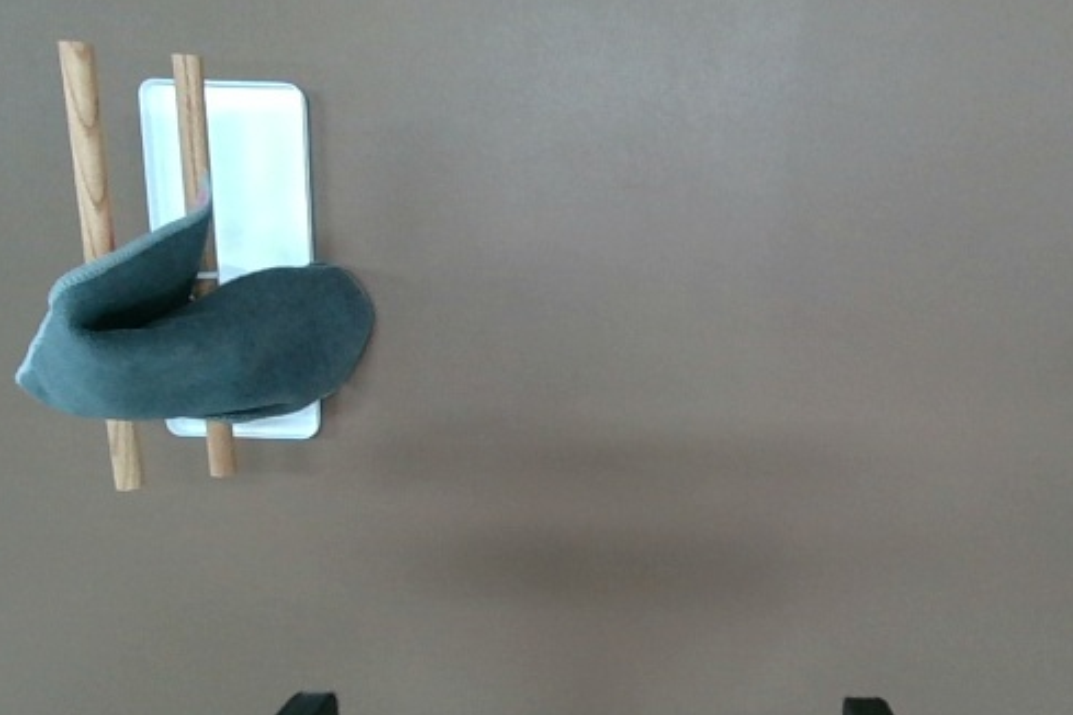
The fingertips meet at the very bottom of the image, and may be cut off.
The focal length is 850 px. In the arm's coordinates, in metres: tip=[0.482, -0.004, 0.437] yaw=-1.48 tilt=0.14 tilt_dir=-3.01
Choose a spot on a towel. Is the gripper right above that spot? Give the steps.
Towel: pixel (123, 347)
Going straight down, the gripper lands at: (630, 339)
Error right in the image ≈ -0.232 m
Error up in the image ≈ 0.034 m
Image right, in the arm's axes = (cos(yaw), sin(yaw)) = (cos(-1.48), sin(-1.48)) = (0.091, -0.996)
Image up, in the arm's axes = (-sin(yaw), cos(yaw)) = (0.996, 0.091)
Move = error right * image right + error up * image up = -0.232 * (0.091, -0.996) + 0.034 * (0.996, 0.091) = (0.013, 0.234) m
New position = tip + move = (0.482, -0.004) + (0.013, 0.234) = (0.495, 0.230) m
Length of the move = sqrt(0.013^2 + 0.234^2) = 0.234 m
Lined up (within 0.02 m)? 0.234 >= 0.02, so no
